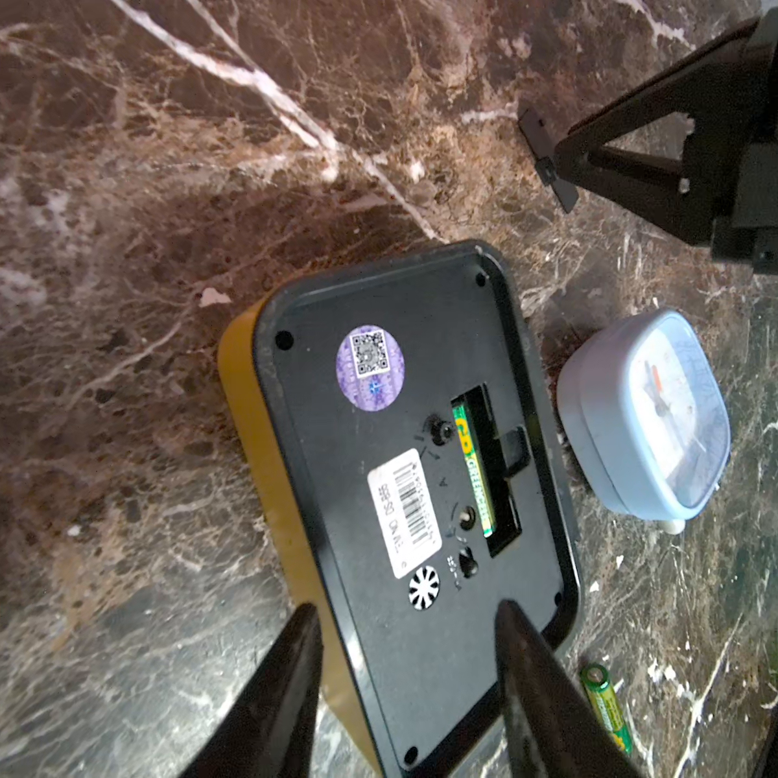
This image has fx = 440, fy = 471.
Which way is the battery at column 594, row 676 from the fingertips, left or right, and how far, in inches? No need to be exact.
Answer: Right: 4 inches.
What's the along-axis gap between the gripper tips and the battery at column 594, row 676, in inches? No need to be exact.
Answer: Around 3 inches.
